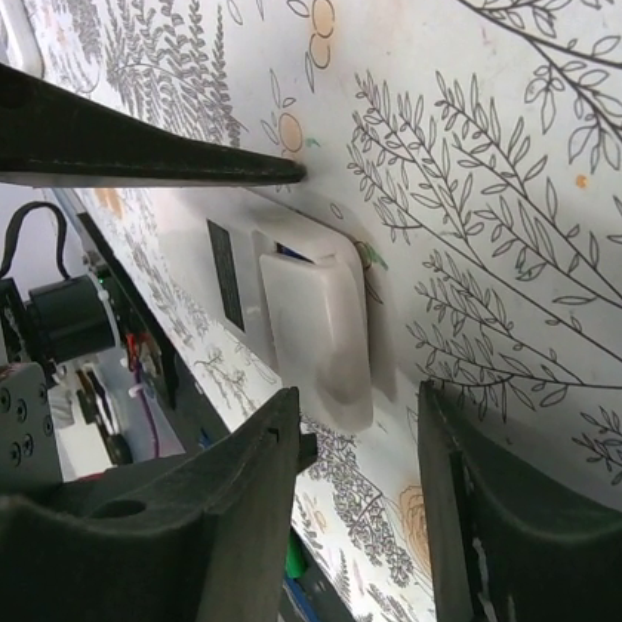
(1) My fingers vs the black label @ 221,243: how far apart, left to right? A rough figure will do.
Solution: left 2 inches
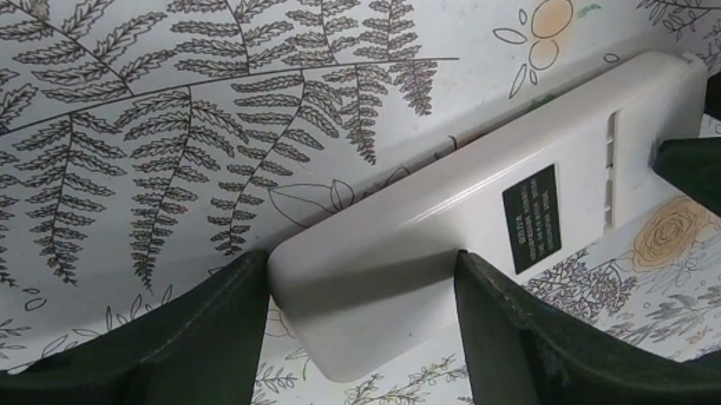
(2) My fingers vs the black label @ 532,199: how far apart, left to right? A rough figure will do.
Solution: right 2 inches
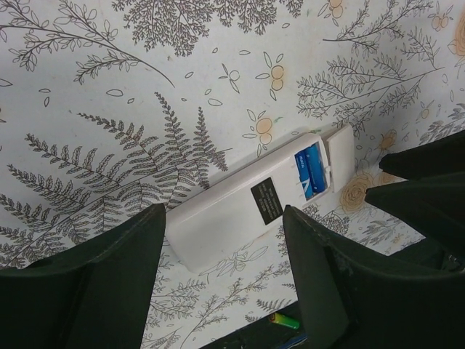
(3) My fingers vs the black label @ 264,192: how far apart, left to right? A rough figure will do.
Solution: right 1 inch
